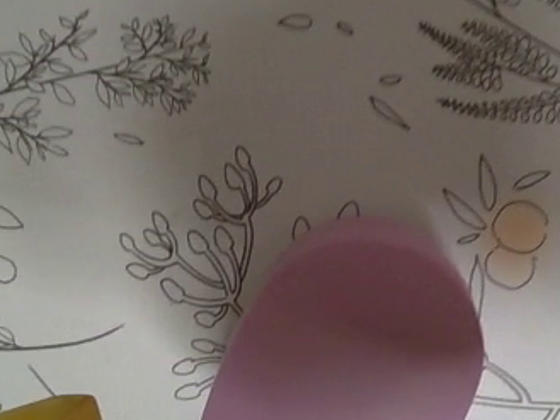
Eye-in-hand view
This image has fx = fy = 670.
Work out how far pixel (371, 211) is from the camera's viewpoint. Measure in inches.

approximately 5.0 in

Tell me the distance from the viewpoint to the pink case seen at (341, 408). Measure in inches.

approximately 4.3 in

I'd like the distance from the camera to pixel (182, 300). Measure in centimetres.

approximately 13.5 cm

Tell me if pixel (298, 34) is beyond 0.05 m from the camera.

yes

